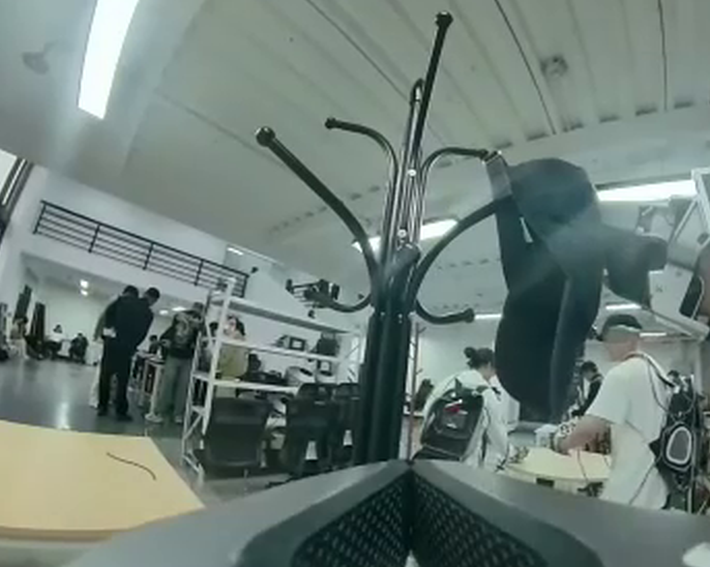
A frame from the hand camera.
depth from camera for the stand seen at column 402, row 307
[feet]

1.1

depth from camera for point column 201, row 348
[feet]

10.6

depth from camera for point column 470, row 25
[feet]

3.9

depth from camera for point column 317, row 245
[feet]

12.1

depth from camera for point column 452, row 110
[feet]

5.6

